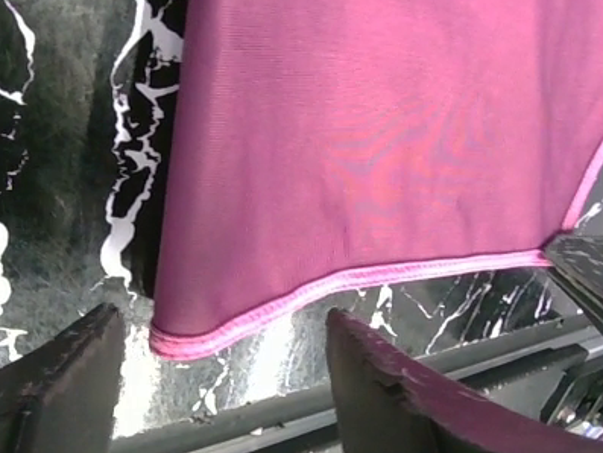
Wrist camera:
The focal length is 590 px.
The camera's distance to the point at (315, 266) comes out to 18.8 cm.
The depth gap between the point at (110, 421) and the farther point at (389, 319) is 14.1 cm.
Of the point at (413, 15) and the point at (303, 402), nearest the camera position is the point at (413, 15).
The point at (287, 76) is at a depth of 15.9 cm.
The distance from the camera to the point at (128, 315) is 17.2 cm.
